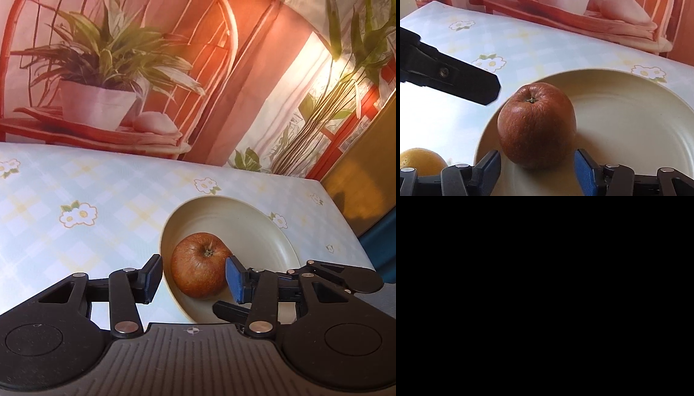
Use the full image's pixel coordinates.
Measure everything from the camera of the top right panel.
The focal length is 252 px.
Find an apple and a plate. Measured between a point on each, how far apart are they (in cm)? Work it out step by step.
Apple: at (536, 126), depth ≈ 16.9 cm
Plate: at (666, 130), depth ≈ 20.7 cm
Offset in the image plane ≈ 12.0 cm
Depth offset = 20.7 − 16.9 = 3.8 cm
Straight-line distance = √(offset in the image plane² + depth offset²) = √(12.0² + 3.8²) = 12.6 cm
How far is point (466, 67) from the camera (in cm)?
12.5
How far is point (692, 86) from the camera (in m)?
0.26
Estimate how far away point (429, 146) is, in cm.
23.0
